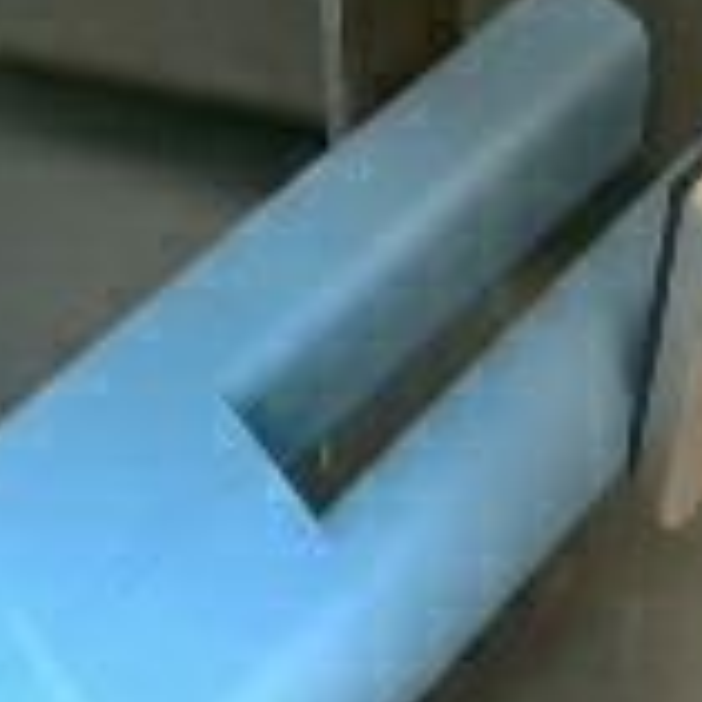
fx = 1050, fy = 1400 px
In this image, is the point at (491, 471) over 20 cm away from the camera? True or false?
false
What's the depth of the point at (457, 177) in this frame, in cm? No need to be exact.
The depth is 16 cm.
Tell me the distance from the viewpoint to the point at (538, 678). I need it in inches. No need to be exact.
Estimated at 6 in.
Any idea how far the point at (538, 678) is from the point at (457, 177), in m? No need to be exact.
I get 0.06 m.
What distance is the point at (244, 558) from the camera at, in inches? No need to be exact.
Roughly 5 in.
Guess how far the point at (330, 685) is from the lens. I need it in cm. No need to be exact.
About 12 cm from the camera.
